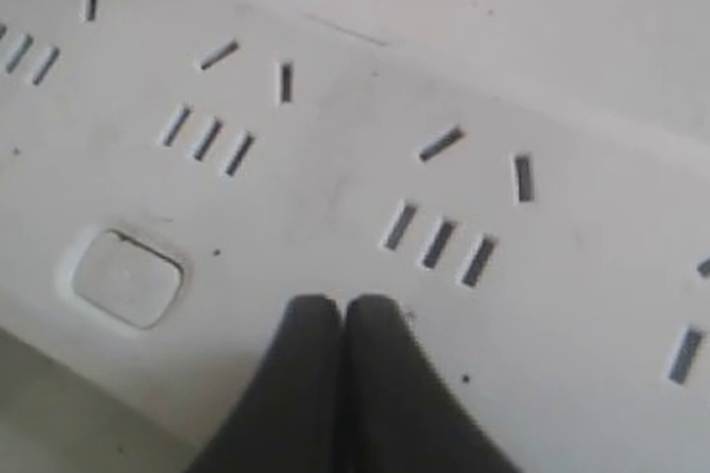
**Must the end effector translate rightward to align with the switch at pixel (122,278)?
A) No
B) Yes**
A

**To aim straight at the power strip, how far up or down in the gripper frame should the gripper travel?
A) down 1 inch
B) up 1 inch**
B

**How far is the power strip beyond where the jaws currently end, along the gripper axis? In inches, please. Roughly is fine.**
1 inch

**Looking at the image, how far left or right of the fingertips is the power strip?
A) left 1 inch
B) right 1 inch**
A

